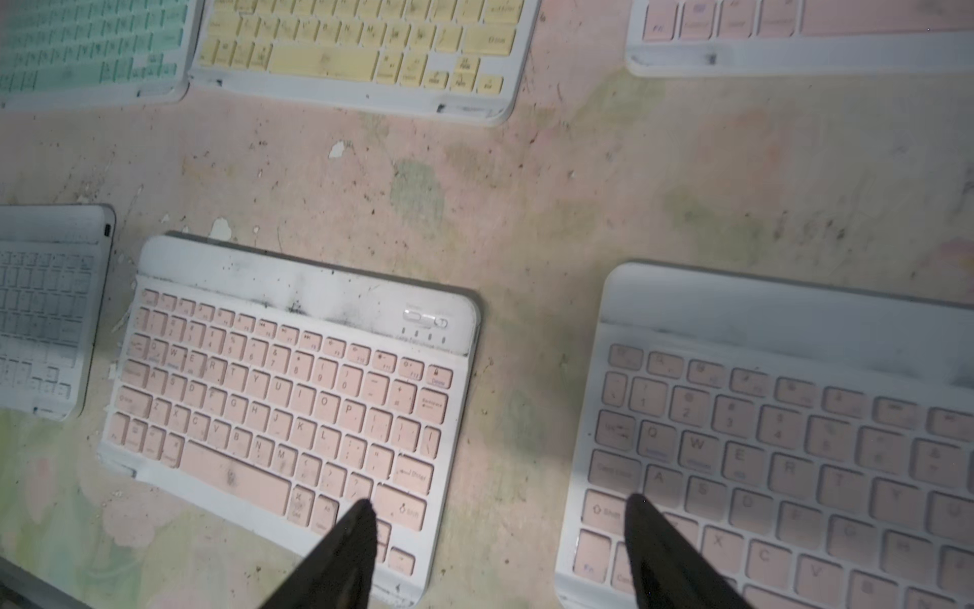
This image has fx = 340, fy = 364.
Q: Measure how far the white keyboard at <285, 407> is from the gripper's fingertips.
A: Approximately 0.169 m.
